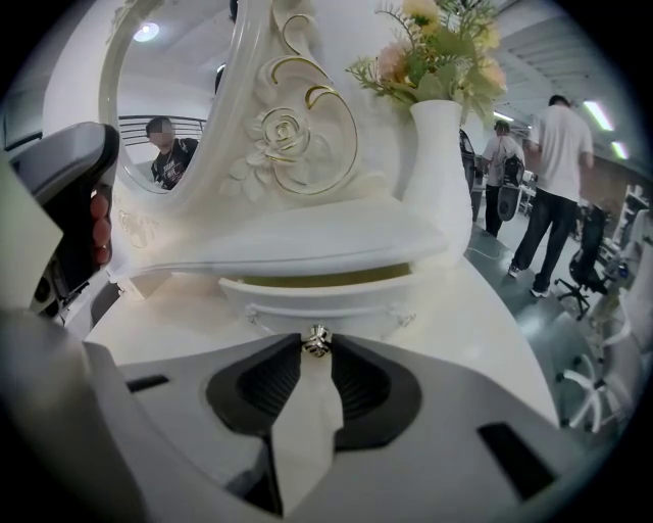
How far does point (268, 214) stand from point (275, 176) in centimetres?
6.0

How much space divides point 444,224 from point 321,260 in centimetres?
15.4

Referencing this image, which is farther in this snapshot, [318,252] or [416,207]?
[416,207]

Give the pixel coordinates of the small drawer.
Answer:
(328, 297)

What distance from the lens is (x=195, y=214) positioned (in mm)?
231

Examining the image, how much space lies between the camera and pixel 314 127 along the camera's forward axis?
148 mm

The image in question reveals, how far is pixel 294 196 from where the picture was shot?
0.205 m

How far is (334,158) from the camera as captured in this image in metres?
0.170

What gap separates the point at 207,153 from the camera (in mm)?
162

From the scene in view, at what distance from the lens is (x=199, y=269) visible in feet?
0.422

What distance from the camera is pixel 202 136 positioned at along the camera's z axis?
0.146m

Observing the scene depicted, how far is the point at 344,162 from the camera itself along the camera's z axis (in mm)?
170

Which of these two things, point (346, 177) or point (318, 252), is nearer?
point (318, 252)

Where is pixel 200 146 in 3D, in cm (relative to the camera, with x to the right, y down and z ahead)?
(-17.6, -16.3, 15.5)

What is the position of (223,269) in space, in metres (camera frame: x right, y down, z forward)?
(-0.085, 0.008, 0.118)

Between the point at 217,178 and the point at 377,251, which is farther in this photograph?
the point at 217,178

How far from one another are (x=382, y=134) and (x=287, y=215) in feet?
0.538

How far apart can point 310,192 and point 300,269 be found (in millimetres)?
137
